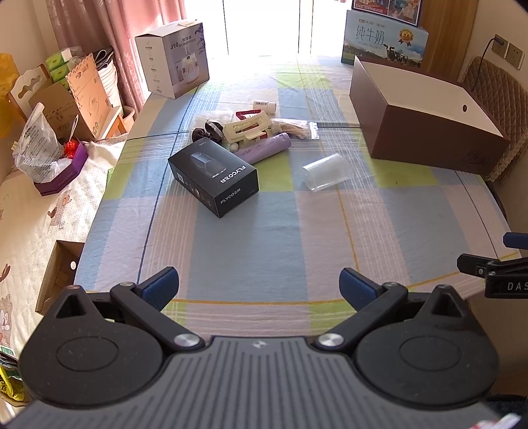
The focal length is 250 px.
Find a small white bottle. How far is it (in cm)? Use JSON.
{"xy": [257, 105], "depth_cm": 48.4}
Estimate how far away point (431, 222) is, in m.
0.327
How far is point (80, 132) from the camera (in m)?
0.921
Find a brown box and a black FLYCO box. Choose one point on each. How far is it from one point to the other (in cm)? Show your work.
Brown box: pixel (415, 116), depth ≈ 32.3 cm
Black FLYCO box: pixel (210, 172), depth ≈ 34.1 cm
Gap in the image plane ≈ 34.0 cm
Depth gap = 34.1 - 32.3 = 1.8 cm
Total distance = √(gap in the image plane² + depth gap²) = √(34.0² + 1.8²) = 34.0 cm
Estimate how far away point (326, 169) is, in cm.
38.1
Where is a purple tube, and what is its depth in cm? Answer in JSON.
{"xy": [270, 146], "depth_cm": 40.8}
